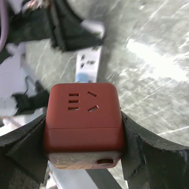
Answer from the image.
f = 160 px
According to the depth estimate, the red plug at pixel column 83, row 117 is 107 millimeters from the camera.
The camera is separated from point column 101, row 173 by 492 millimeters.
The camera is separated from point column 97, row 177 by 513 millimeters.
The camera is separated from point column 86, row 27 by 288 millimeters.
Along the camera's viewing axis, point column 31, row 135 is 89 millimeters out.
